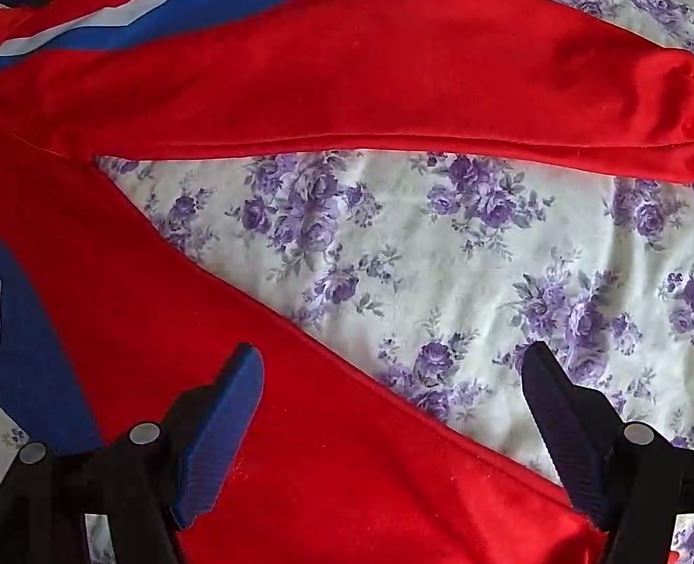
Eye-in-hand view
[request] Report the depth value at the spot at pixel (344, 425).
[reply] The depth is 190mm.
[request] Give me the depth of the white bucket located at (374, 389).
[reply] I can't see the white bucket here.
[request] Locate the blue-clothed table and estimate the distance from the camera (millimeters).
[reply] I don't see a blue-clothed table.
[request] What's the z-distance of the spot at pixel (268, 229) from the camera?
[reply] Its depth is about 222mm.
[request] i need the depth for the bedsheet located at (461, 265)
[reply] That's 202mm.
